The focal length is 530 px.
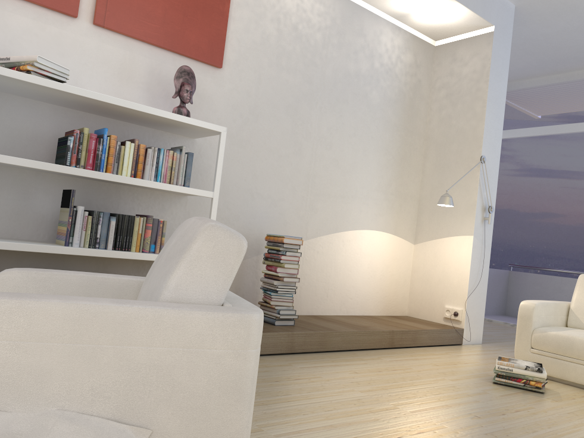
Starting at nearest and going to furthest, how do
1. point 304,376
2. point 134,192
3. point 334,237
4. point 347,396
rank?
point 347,396, point 304,376, point 134,192, point 334,237

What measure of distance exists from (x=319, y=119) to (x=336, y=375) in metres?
2.43

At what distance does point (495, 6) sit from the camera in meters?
5.35

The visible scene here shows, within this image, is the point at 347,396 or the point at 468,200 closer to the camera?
the point at 347,396

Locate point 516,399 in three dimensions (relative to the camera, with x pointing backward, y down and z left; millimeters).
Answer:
(-3302, 1125, -1402)

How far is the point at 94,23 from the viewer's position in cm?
353

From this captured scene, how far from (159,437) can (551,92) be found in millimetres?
8095

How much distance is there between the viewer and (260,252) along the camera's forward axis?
14.8ft

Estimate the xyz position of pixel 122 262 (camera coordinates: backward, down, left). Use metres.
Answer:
(-3.74, 0.31, 1.20)

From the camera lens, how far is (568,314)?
4.48 m

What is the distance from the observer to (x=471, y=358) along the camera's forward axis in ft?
14.9

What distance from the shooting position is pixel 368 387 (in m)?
3.17

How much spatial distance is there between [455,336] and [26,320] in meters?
4.48

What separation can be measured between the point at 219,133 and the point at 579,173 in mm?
9825

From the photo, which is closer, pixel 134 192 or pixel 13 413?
pixel 13 413

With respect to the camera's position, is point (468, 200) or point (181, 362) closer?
point (181, 362)

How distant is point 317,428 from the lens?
7.70 ft

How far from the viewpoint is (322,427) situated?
2.36m

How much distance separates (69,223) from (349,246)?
9.13ft

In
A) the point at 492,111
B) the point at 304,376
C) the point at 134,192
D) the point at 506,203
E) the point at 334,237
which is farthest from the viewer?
the point at 506,203

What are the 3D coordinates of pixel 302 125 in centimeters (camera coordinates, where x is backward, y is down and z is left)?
(-474, -84, -10)

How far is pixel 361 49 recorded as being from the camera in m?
5.18

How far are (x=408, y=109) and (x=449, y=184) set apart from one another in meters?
0.91
